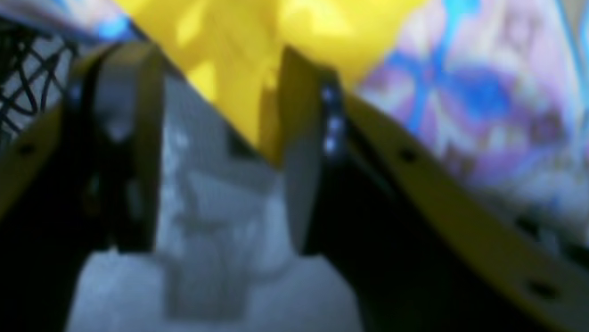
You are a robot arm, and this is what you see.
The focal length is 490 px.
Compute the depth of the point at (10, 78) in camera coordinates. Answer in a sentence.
It's about 70.4 centimeters away.

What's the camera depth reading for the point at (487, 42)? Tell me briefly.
Roughly 15.3 centimeters.

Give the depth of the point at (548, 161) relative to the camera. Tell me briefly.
Maybe 17.3 centimeters.

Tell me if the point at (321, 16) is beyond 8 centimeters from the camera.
Yep.

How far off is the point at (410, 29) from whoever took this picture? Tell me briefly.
14.2 centimeters, roughly.

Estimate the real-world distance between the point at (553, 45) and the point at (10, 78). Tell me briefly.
Close to 76.3 centimeters.

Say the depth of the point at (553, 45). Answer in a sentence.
It's roughly 16.1 centimeters from the lens.

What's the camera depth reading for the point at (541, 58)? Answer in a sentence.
I'd estimate 16.0 centimeters.

